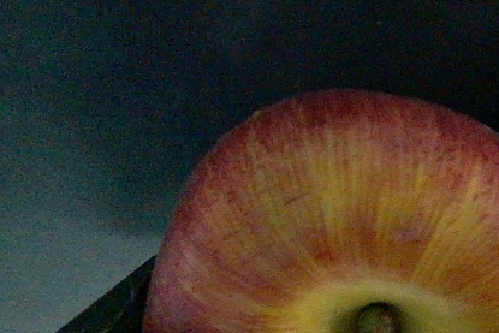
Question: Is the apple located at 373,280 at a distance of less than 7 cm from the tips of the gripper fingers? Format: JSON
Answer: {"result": true}

